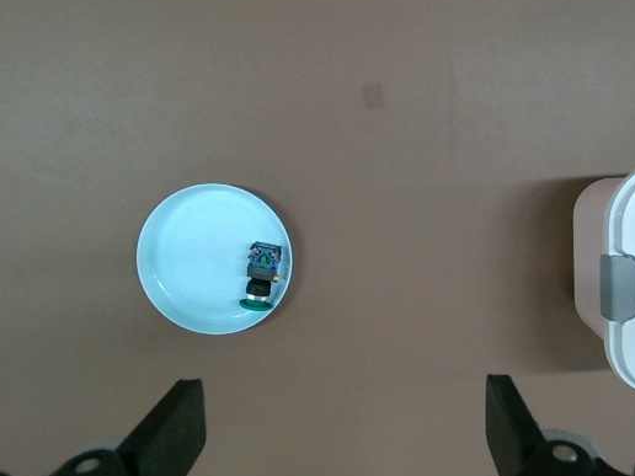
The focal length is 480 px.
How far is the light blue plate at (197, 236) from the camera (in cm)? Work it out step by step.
Real span ≈ 18.4 cm
Edges: (137, 258), (291, 258)
Span in pixels = 291 - 137 = 154 px
Depth = focal length × real span / span in pixels = 480 × 18.4 / 154 = 57.4 cm
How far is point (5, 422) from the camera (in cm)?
59.8
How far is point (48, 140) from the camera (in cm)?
56.8
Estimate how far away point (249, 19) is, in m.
0.565
